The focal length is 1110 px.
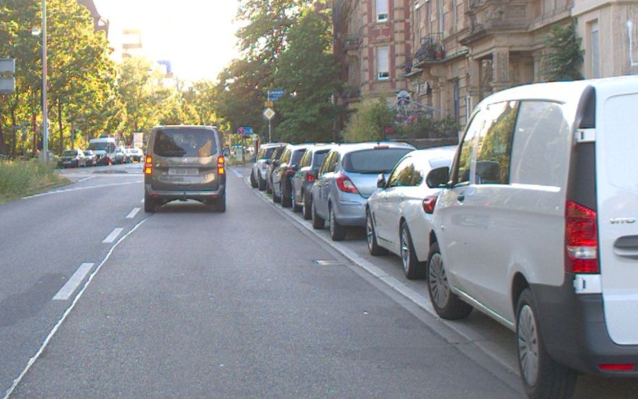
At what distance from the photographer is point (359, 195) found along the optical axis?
17630 millimetres

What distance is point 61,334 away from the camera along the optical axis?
28.9 ft

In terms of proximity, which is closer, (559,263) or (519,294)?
(559,263)

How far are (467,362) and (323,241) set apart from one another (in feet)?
32.1

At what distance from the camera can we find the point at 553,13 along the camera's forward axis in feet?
102

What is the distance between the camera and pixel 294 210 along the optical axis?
85.8ft

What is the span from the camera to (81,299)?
35.2 feet

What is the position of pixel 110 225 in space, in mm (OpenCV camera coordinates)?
(-3928, 467, 20749)

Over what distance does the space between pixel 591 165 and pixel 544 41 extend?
26.6 m

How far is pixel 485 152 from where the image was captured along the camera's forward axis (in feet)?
28.2

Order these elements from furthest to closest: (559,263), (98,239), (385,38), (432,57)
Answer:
(385,38) > (432,57) > (98,239) > (559,263)

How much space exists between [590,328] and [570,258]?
15.7 inches

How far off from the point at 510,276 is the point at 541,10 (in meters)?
26.2

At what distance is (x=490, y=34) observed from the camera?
33298 millimetres

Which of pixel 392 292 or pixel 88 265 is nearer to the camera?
pixel 392 292

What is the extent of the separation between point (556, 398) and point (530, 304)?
0.56 m

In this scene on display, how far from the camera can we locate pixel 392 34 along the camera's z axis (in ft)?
237

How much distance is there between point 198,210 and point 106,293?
14.5 metres

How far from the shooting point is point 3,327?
8.97 metres

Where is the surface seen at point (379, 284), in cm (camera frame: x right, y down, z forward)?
(66, 89, 1265)

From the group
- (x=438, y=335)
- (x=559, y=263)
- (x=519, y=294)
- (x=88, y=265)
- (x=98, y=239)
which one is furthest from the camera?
(x=98, y=239)

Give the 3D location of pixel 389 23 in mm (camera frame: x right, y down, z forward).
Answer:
(4518, -10825, 72320)

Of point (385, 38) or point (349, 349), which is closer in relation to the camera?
point (349, 349)
